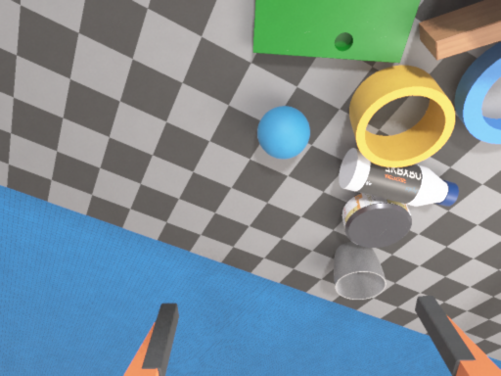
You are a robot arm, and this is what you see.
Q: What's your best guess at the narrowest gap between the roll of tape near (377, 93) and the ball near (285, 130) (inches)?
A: 1.8
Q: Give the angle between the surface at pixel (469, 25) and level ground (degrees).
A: 89
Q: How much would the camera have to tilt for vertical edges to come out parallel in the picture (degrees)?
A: 48
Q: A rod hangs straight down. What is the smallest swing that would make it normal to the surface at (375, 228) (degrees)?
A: 0
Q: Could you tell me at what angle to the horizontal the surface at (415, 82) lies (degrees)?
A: 88
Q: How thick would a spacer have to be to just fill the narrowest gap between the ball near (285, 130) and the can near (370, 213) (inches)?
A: 4.8
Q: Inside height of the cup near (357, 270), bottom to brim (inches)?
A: 2.3
